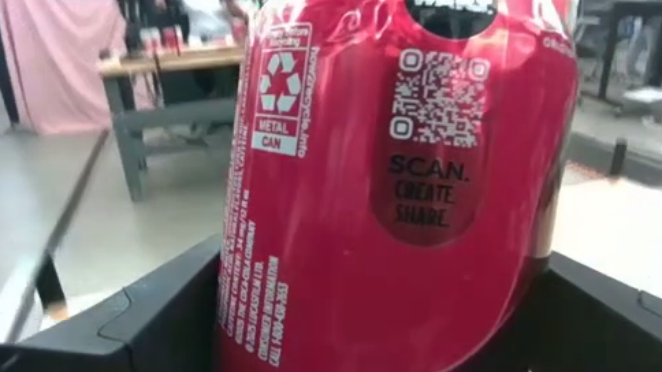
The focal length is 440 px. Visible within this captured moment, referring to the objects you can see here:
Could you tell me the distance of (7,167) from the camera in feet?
10.720

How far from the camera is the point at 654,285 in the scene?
0.736ft

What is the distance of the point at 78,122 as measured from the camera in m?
4.060

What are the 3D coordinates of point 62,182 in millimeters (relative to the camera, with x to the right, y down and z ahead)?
(-1841, -23, 2992)

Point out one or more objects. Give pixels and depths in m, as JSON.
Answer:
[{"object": "red can", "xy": [404, 160], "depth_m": 0.063}]

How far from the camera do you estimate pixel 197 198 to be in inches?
105.17

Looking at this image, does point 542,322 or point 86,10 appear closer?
point 542,322

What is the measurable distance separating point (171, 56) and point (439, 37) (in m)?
2.696

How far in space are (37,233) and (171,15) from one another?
170.4 centimetres

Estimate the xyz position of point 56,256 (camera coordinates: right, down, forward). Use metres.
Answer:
(-1.342, 0.345, 2.143)

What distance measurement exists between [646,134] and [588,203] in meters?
3.694

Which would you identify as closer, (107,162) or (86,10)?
(107,162)

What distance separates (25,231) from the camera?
93.12 inches

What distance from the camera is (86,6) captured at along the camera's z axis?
3767 mm

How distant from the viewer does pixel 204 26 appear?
2967 mm

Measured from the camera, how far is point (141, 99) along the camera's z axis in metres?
3.055

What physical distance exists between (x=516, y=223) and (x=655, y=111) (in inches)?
174.03

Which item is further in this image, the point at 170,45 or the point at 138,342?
the point at 170,45
